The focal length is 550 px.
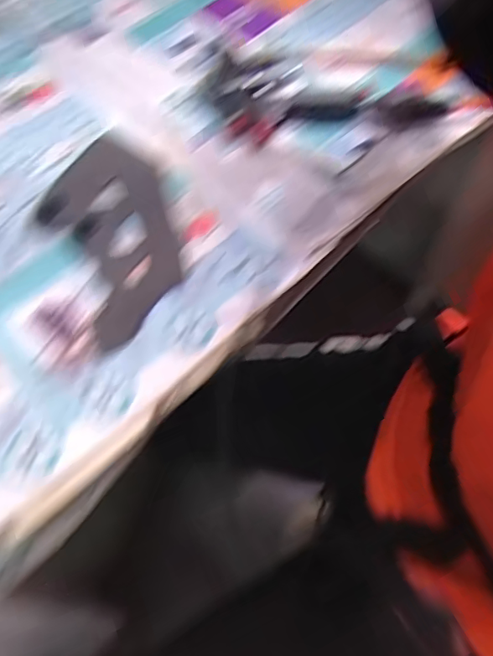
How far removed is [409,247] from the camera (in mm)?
1139

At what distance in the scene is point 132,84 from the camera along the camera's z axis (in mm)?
584

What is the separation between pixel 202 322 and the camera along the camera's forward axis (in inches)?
17.69

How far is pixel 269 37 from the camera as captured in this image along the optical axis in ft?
2.019

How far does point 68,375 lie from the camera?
42.9 centimetres

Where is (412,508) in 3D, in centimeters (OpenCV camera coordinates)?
(15.0, 16.4, 50.4)

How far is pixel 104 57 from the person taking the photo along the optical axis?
60.1 cm

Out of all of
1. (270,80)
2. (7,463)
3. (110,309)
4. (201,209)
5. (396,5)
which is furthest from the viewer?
(396,5)

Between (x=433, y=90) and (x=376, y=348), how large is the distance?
0.941 ft

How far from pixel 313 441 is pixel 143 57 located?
1.548 ft

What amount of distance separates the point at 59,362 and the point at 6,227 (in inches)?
5.94

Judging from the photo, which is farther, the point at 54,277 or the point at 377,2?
the point at 377,2

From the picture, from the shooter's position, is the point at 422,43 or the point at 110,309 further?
the point at 422,43

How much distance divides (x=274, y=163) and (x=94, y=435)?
30.2 cm

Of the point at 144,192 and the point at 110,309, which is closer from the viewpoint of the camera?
the point at 110,309

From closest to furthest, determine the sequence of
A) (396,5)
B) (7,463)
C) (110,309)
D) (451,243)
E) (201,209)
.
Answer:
(7,463), (110,309), (201,209), (396,5), (451,243)

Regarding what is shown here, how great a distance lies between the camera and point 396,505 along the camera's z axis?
0.519 m

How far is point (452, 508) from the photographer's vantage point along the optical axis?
0.463 meters

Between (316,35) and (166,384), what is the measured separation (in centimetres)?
44.7

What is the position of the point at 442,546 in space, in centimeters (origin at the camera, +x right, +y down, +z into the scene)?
(16.3, 18.2, 46.4)

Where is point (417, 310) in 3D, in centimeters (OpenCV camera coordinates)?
(38.1, -3.9, 123.9)

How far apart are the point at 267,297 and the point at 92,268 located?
0.501 ft

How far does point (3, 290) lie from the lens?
1.544ft
